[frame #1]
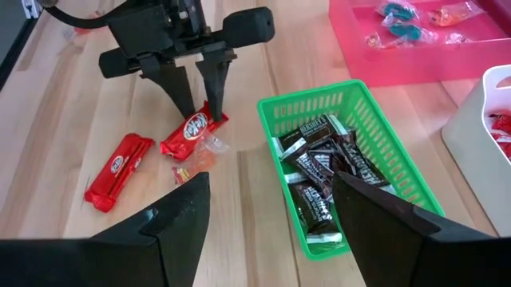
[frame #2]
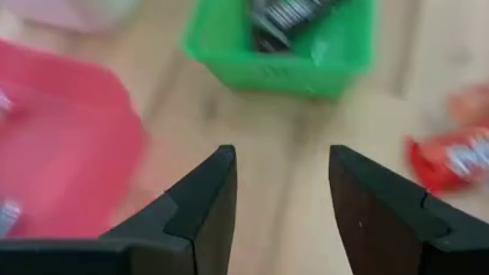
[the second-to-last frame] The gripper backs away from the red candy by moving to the right.
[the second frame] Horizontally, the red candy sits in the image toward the right.
